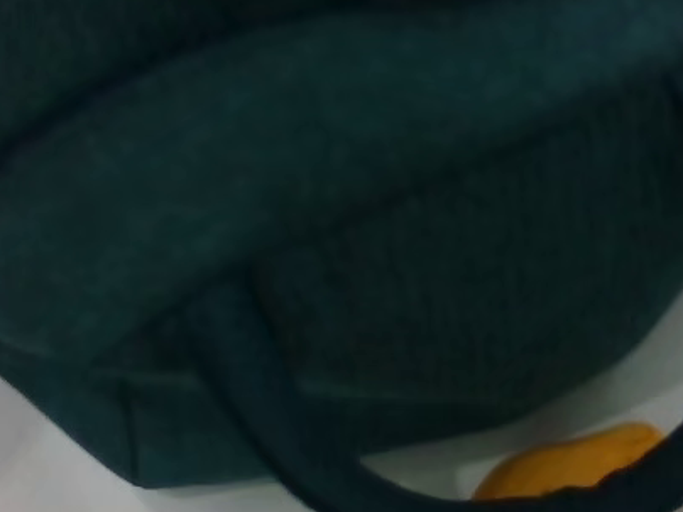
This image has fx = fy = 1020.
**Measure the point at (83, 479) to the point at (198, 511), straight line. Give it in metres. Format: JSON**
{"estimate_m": 0.044}

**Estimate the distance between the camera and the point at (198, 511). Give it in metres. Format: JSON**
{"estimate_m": 0.348}

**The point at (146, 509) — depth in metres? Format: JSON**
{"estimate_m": 0.351}

